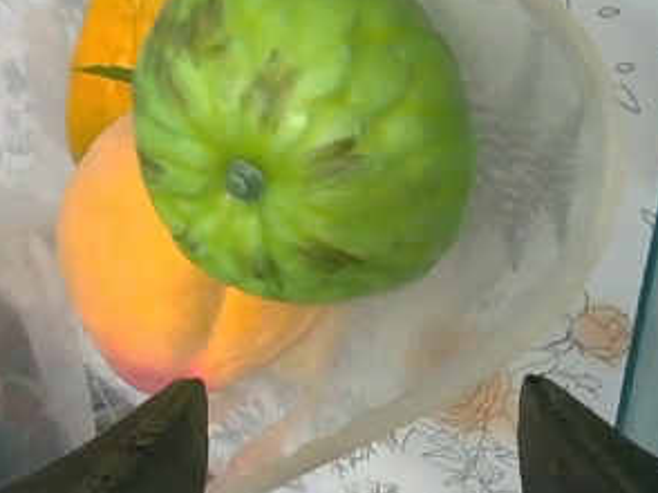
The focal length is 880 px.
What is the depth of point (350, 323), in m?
0.32
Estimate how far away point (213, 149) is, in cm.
16.8
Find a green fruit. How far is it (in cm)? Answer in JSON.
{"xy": [303, 108], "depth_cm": 15.8}
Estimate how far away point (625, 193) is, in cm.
24.7
